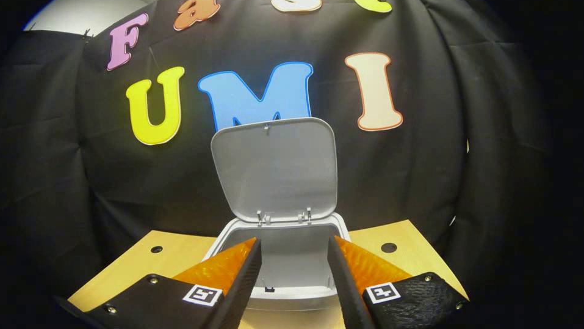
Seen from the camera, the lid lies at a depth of 11 in.
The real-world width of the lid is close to 7 in.
